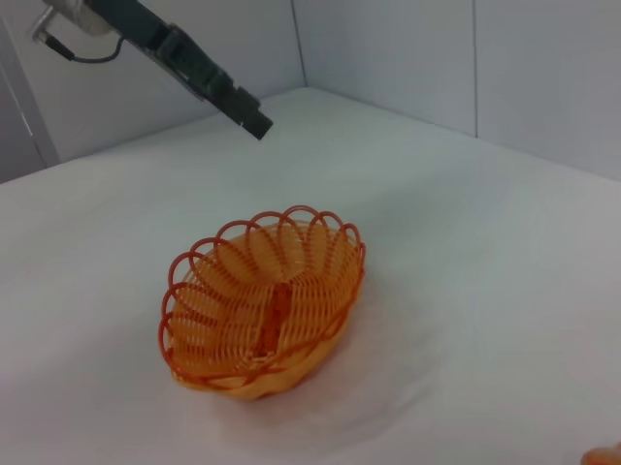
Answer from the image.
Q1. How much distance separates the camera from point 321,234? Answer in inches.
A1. 17.3 in

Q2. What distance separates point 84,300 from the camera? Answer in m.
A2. 0.492 m

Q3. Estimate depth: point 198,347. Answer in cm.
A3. 38.2 cm

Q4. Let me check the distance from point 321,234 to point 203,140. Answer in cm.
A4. 42.8 cm

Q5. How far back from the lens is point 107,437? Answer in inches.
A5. 13.8 in

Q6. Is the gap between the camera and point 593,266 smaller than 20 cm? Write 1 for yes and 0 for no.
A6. 0

